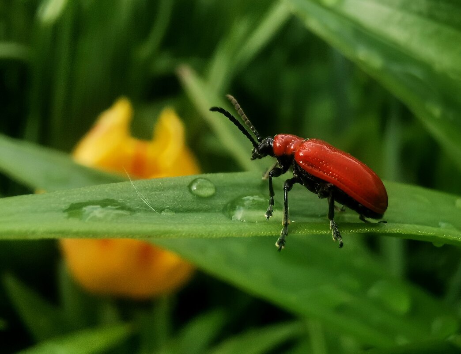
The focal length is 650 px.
Could you tell me how long the red beetle is in the real world (inches)?
It's 0.4 inches long.
Between the red beetle seen at <316, 173> and the dew drop seen at <98, 210>, what's the distance (inches)?
That's roughly 0.5 inches.
Where along the depth axis is the dew drop seen at <98, 210>, counting from the camera (inches)?
Depth: 1.1 inches.
Estimate how far from the lens the small water bead seen at <202, 188> is. Give it in inches.
Around 1.2 inches.
